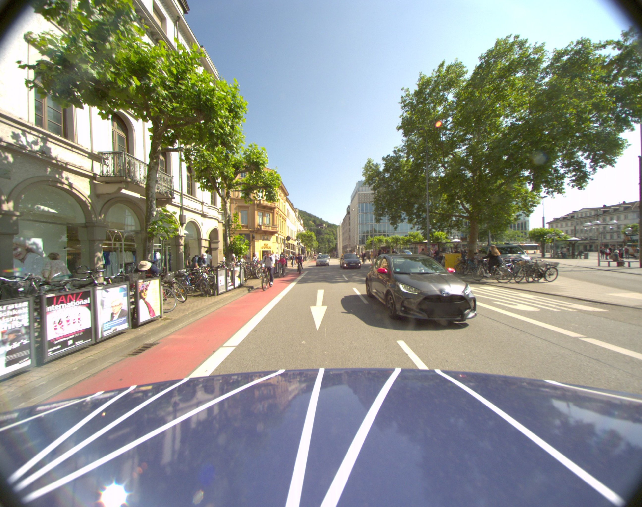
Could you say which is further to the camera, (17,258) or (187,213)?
(187,213)

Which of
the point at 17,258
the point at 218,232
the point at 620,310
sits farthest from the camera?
the point at 218,232

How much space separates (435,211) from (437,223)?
2.41 metres

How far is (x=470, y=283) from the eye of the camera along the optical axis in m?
11.3

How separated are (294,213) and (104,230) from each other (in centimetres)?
5903

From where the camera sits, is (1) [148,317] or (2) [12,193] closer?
(1) [148,317]

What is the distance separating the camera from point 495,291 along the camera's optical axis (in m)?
9.27

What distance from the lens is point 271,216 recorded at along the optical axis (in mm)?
40436

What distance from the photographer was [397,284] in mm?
5575

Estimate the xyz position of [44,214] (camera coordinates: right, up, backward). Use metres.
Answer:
(-9.05, 1.37, -7.34)

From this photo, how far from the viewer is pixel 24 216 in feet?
24.0

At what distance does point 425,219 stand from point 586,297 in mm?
17552

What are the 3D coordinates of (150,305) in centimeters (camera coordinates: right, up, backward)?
(-382, -111, -502)

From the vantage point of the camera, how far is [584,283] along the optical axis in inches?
420

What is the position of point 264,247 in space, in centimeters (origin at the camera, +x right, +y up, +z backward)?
(-981, 139, -3858)

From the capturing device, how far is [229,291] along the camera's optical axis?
9.14m

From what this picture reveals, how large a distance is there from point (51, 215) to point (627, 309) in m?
17.9

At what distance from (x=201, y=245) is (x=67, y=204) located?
26.2 feet

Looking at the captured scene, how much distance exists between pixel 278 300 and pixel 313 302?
135cm

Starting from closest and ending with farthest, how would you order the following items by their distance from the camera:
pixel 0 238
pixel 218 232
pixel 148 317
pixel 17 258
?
pixel 148 317 < pixel 0 238 < pixel 17 258 < pixel 218 232

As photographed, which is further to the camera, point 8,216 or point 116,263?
point 116,263

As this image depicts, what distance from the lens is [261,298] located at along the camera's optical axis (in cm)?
881

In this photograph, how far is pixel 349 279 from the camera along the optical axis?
13820 millimetres
